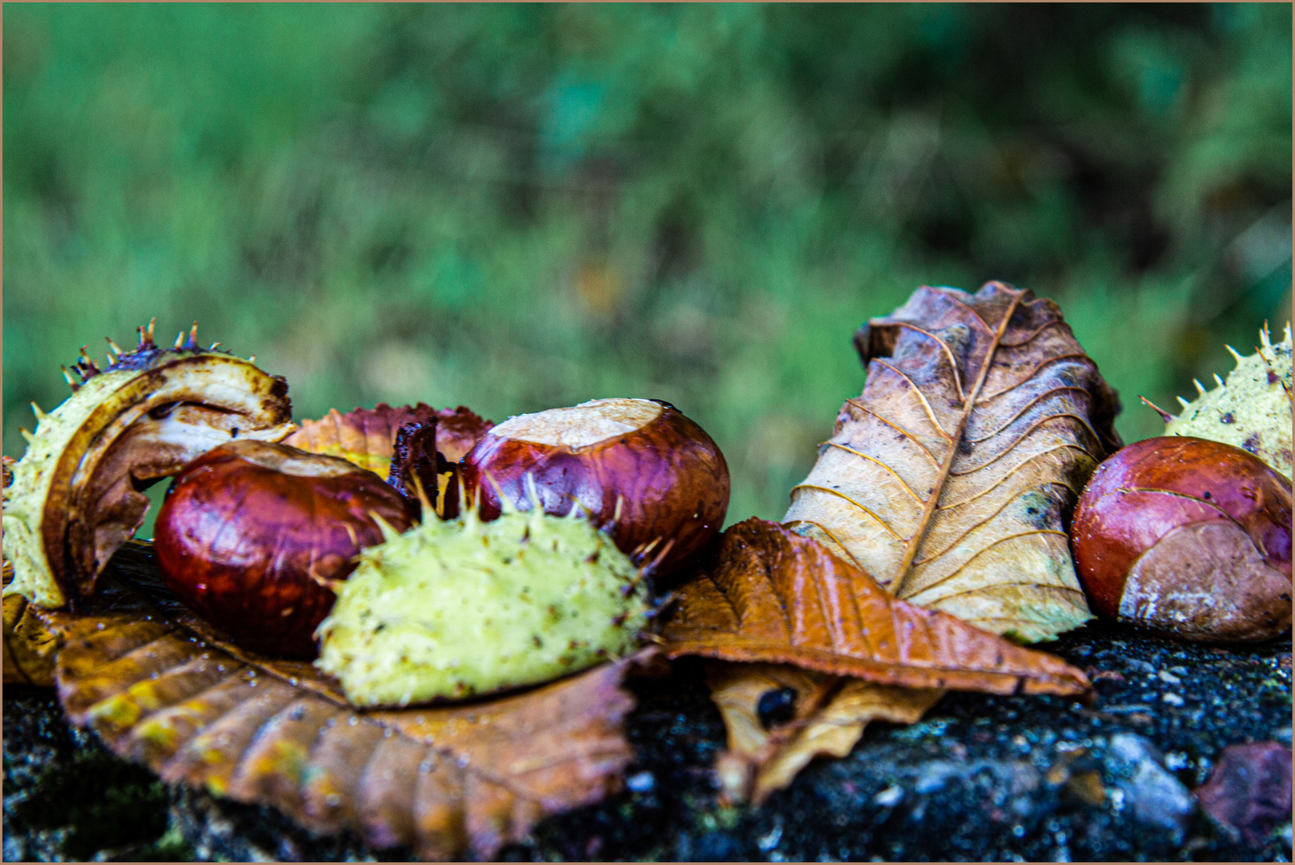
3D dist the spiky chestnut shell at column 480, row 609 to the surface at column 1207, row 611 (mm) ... 110
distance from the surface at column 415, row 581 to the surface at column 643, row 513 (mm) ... 40
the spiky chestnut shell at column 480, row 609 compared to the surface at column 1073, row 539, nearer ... spiky chestnut shell at column 480, row 609
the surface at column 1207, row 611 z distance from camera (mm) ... 219
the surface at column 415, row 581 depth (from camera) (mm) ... 192
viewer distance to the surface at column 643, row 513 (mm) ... 217
